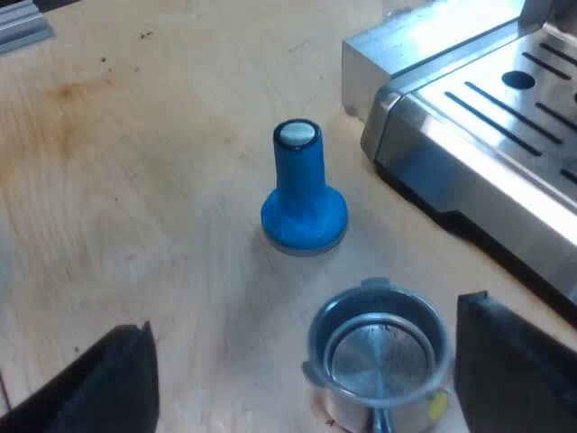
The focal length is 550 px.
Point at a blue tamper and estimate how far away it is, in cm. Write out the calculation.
Location: (302, 189)
Edges: (304, 119), (304, 253)
Apparent size = 253 - 119 = 134 px
Physical size: about 7.5 cm
Distance from the camera = focal length * physical size / apparent size = 550 * 7.5 / 134 = 30.8 cm
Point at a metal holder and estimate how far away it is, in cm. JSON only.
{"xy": [379, 356], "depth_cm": 24.8}
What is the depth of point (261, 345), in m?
0.278
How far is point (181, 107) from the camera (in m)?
0.413
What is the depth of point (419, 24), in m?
0.371
